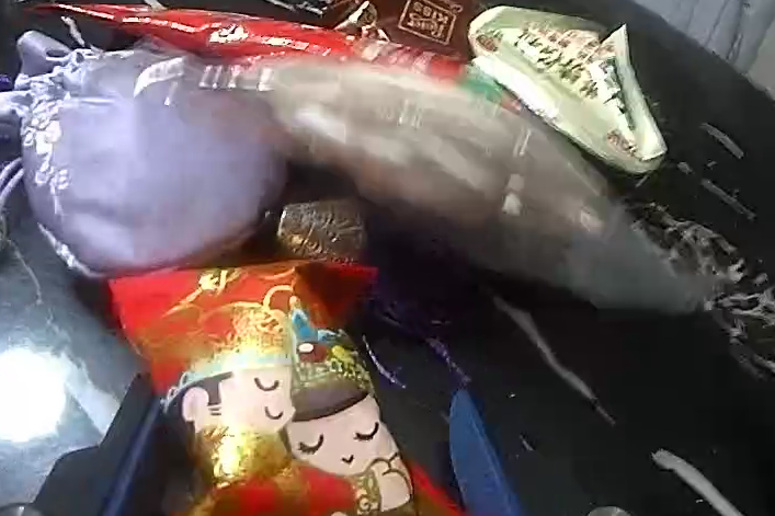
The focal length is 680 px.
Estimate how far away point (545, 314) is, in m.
0.15
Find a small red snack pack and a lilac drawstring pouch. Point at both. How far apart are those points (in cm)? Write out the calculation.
Small red snack pack: at (311, 508), depth ≈ 8.8 cm
Lilac drawstring pouch: at (147, 172), depth ≈ 12.8 cm
Offset across the image ≈ 5.9 cm
Depth offset = 12.8 - 8.8 = 4.0 cm
Total distance = sqrt(offset across the image^2 + depth offset^2) = sqrt(5.9^2 + 4.0^2) = 7.1 cm
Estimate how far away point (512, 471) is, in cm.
8.9
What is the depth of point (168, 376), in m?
0.10
